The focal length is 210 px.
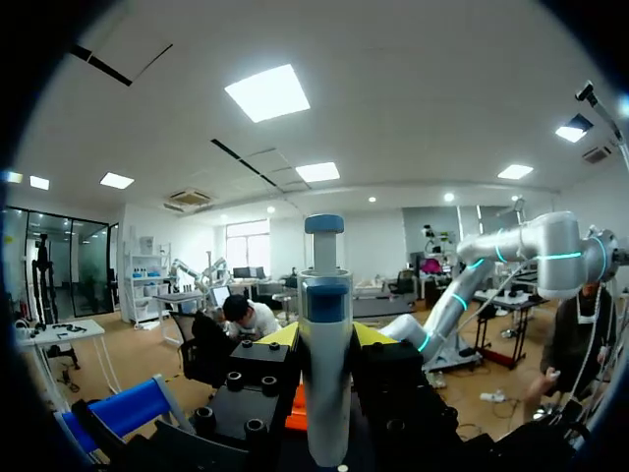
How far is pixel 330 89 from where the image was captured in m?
1.418

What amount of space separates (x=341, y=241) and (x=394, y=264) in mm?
1496

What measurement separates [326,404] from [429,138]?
9.135 feet

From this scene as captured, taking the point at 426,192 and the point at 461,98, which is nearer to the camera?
the point at 461,98

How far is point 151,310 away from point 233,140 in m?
3.854

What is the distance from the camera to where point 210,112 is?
145.1cm

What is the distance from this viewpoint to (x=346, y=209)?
5326 mm

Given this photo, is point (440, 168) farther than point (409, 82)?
Yes

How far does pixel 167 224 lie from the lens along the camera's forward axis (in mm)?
4074

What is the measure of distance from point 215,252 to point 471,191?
700.9 cm

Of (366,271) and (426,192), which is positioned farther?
(366,271)

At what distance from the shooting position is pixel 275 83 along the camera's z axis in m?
1.222

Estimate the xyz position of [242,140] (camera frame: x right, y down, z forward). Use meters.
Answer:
(-0.946, -1.221, 2.044)

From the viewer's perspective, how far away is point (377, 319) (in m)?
1.687

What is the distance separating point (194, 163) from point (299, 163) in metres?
1.531

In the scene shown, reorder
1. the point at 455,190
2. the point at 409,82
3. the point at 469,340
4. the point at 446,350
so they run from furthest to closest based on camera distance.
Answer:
the point at 455,190
the point at 469,340
the point at 446,350
the point at 409,82

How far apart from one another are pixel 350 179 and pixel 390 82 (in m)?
2.265

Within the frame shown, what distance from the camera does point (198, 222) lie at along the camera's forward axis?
16.909ft

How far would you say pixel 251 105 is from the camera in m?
1.443

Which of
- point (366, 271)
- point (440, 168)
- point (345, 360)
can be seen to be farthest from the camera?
point (366, 271)

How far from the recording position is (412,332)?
0.525 m

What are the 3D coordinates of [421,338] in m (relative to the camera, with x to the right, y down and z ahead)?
(0.281, 0.269, 0.520)

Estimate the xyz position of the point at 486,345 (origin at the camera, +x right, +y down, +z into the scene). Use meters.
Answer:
(2.054, 1.265, 1.840)
